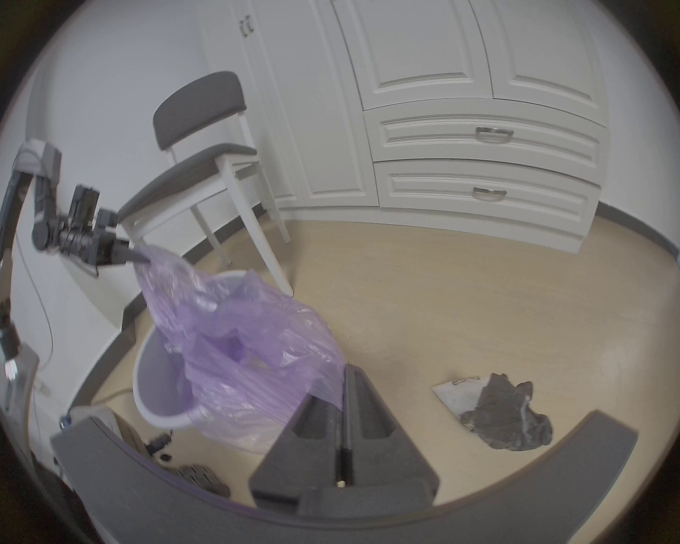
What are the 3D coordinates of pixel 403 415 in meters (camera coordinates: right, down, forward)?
(0.108, 0.241, 0.253)

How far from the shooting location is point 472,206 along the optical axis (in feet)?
1.69

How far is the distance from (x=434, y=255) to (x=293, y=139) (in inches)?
29.10

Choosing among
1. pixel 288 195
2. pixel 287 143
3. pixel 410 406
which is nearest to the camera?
pixel 410 406

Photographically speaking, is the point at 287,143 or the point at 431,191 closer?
the point at 431,191

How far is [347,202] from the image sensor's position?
2.567 feet

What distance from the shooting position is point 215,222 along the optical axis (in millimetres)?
1062

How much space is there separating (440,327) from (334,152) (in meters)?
0.70

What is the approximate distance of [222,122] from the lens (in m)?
0.81

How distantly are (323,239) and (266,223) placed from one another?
595 mm

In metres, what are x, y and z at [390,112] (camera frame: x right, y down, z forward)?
(0.156, -0.497, 0.448)

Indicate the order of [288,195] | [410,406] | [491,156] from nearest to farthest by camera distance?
[410,406] → [491,156] → [288,195]

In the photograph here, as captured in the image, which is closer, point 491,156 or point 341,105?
point 491,156

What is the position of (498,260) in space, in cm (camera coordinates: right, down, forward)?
(48.7, -3.8, 45.6)

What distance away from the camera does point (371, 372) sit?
1.080 feet

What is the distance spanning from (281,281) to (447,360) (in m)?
0.45

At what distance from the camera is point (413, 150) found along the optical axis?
19.70 inches

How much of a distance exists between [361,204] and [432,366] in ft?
2.16

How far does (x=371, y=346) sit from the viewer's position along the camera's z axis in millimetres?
372

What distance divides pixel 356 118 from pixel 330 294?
1.949 feet

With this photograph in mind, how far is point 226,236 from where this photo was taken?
3.723ft

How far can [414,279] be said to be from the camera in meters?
0.49

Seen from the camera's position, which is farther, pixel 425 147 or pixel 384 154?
pixel 384 154
